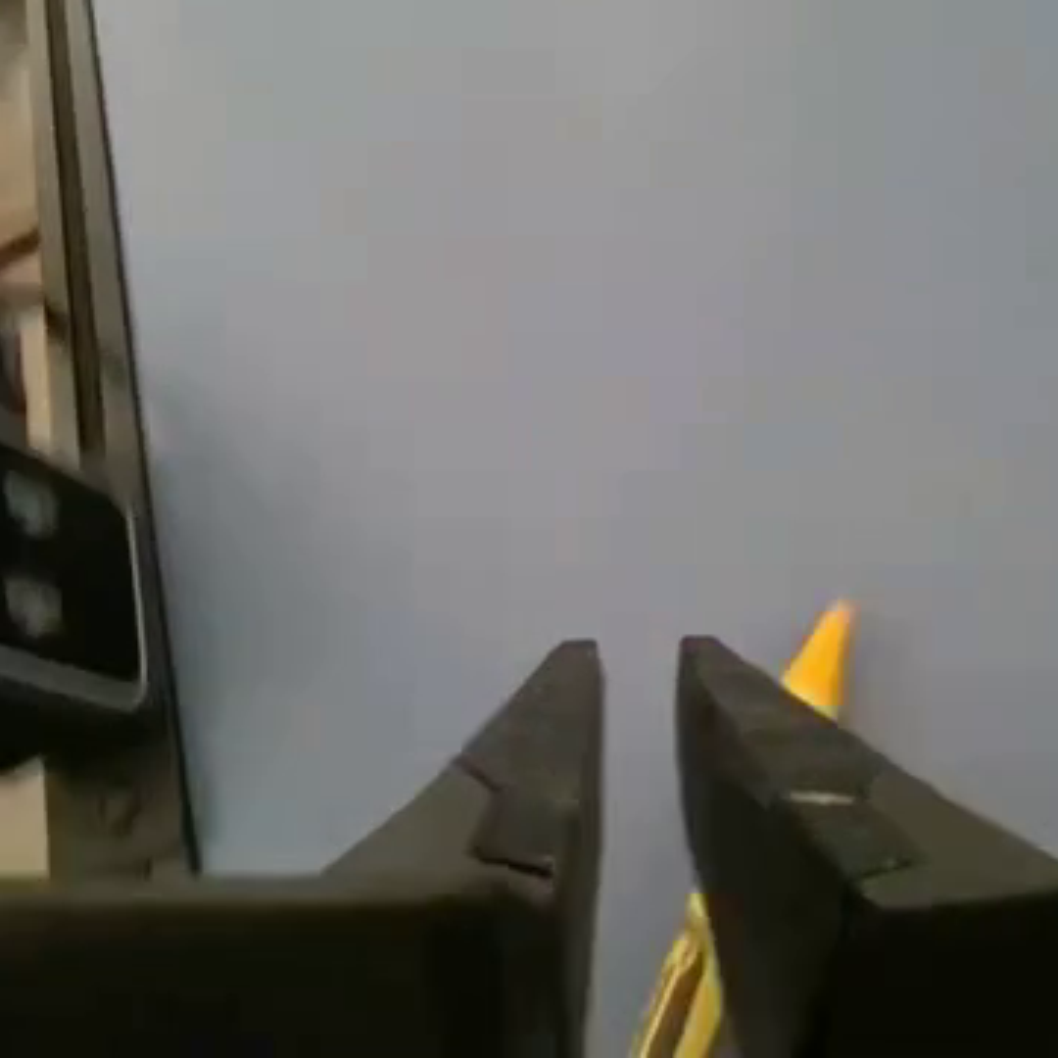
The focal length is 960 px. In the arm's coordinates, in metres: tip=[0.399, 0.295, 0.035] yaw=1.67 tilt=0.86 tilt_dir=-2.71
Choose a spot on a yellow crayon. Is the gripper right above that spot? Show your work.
Yellow crayon: at (818, 653)
Where the gripper would land: (699, 741)
Error right in the picture ≈ 0.018 m
Error up in the picture ≈ 0.010 m
Picture right, in the arm's axes = (cos(yaw), sin(yaw)) = (cos(1.67), sin(1.67)) = (-0.099, 0.995)
Picture up, in the arm's axes = (-sin(yaw), cos(yaw)) = (-0.995, -0.099)
Move = error right × picture right + error up × picture up = 0.018 × (-0.099, 0.995) + 0.010 × (-0.995, -0.099) = (-0.012, 0.017) m
New position = tip + move = (0.399, 0.295) + (-0.012, 0.017) = (0.387, 0.312) m
Distance to move = √((-0.012)² + 0.017²) = 0.021 m
Lined up (within 0.02 m)? 0.021 ≥ 0.02, so no
